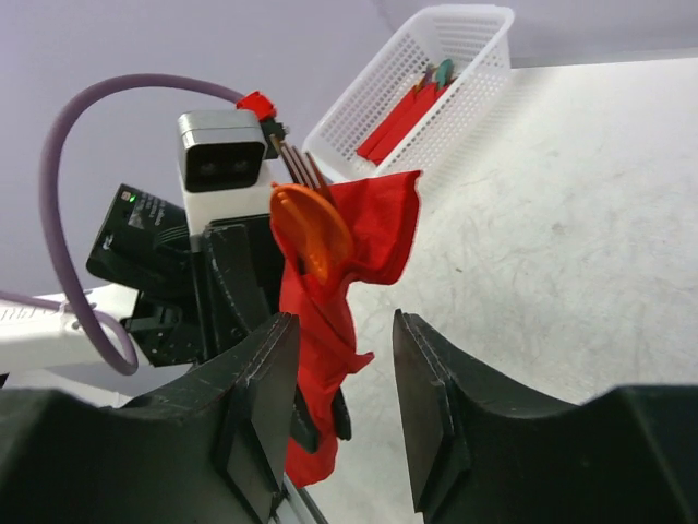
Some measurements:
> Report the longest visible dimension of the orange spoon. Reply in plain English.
Measured end to end, the orange spoon is approximately 3.5 centimeters.
